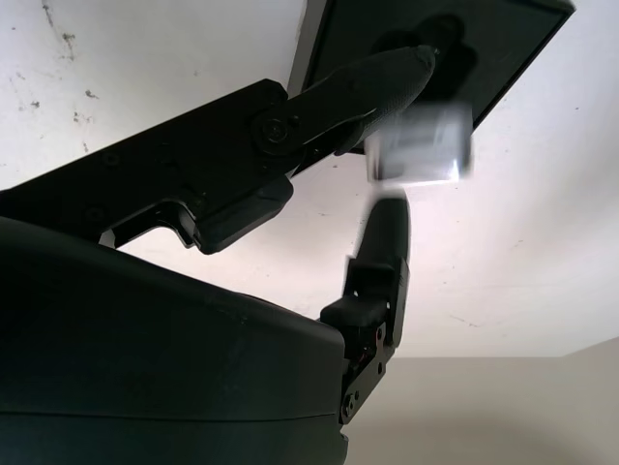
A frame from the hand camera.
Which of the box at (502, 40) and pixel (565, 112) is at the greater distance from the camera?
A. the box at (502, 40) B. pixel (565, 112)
B

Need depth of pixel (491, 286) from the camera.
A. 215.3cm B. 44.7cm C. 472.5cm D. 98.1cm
B

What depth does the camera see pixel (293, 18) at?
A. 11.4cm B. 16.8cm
B

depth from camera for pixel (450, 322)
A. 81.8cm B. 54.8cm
B

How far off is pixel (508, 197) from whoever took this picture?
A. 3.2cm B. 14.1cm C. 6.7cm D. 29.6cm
D

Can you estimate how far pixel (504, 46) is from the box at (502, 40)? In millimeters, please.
3mm

